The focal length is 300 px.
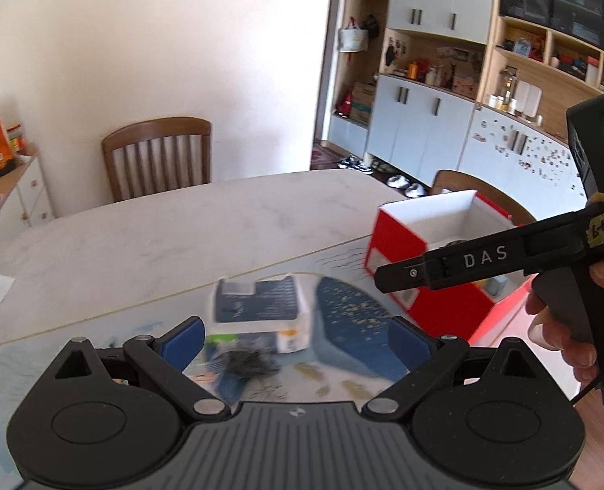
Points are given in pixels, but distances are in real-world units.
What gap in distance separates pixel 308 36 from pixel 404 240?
3.918 feet

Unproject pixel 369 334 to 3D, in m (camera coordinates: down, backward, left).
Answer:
(0.112, -0.352, -0.084)

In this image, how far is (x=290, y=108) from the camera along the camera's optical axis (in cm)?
128.9

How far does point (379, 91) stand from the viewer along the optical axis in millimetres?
2352

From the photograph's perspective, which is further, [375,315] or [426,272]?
[375,315]

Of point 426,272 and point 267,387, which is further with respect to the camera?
point 267,387

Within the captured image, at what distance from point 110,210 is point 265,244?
0.333 meters

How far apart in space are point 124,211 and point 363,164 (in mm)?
2542

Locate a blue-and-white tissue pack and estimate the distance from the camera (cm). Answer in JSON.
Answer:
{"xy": [260, 302], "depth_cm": 30.2}

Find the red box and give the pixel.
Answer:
[398,254]

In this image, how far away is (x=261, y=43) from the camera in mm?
1026

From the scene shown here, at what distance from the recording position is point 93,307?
0.320m

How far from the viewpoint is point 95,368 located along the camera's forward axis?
65 millimetres

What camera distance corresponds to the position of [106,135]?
0.905 m

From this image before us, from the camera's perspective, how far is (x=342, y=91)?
9.344ft

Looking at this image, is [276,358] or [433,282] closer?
[433,282]

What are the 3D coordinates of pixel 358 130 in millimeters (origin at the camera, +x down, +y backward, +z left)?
(-1130, -2752, -562)

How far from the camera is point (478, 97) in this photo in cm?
161.9

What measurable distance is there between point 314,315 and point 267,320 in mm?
80
